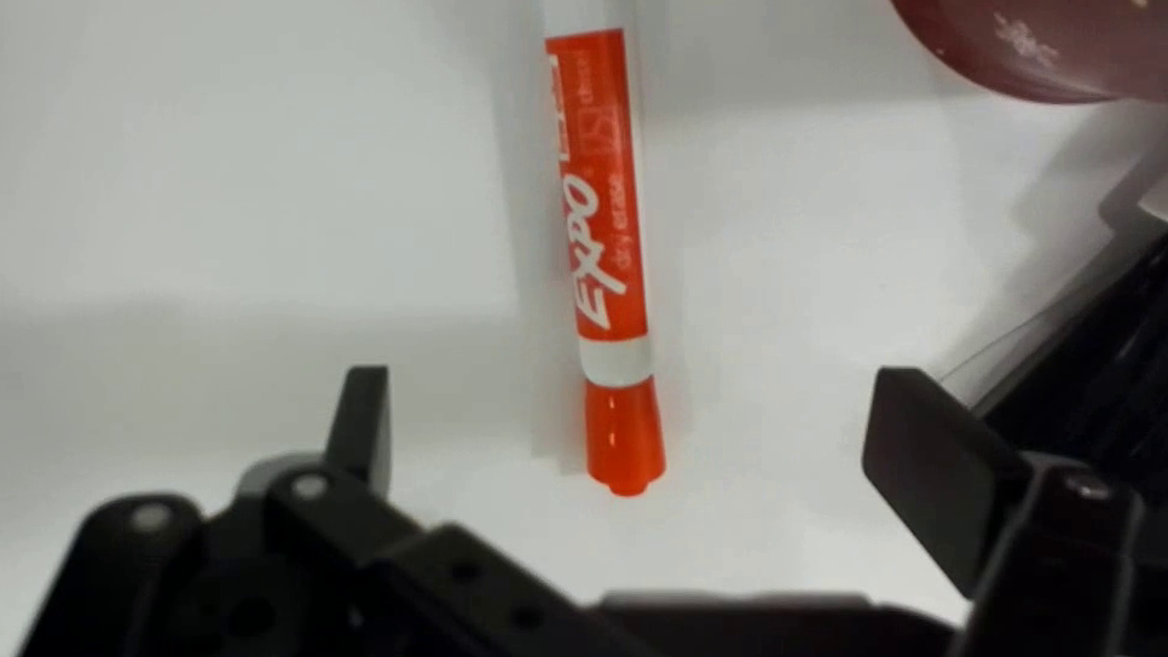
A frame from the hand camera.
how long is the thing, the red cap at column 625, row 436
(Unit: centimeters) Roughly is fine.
3 centimeters end to end.
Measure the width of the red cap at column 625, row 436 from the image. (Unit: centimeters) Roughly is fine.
Somewhere near 2 centimeters.
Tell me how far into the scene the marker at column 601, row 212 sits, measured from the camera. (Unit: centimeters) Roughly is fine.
It's 19 centimeters away.
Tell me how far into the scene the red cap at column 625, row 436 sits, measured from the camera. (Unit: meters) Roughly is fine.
It's roughly 0.21 meters from the lens.
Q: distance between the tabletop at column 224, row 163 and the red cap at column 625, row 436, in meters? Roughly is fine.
Around 0.11 meters, point to point.
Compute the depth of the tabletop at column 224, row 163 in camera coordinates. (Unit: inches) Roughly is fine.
8 inches from the camera.
